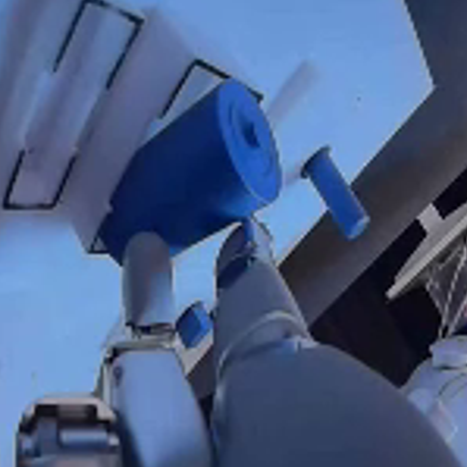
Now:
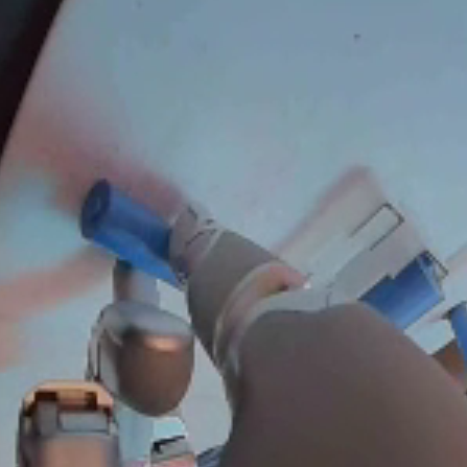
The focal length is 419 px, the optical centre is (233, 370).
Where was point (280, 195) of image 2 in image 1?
out of view
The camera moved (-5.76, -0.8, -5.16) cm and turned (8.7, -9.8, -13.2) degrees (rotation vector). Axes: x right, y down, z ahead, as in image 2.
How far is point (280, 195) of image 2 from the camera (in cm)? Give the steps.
Same point in image 1: out of view, so can't triangulate
Depth by eye ≈ 13.7 cm
